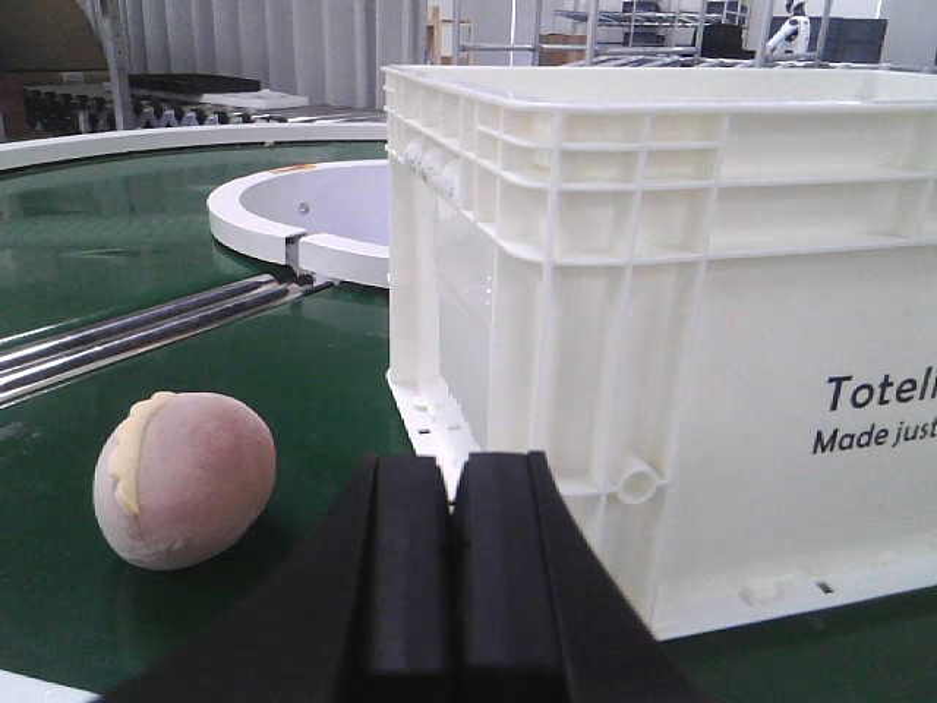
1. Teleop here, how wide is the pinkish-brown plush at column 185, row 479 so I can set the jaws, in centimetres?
7.9 cm
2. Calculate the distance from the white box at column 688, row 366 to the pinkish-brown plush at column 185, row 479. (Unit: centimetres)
21.5 cm
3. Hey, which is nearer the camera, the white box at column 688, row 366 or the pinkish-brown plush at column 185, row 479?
the white box
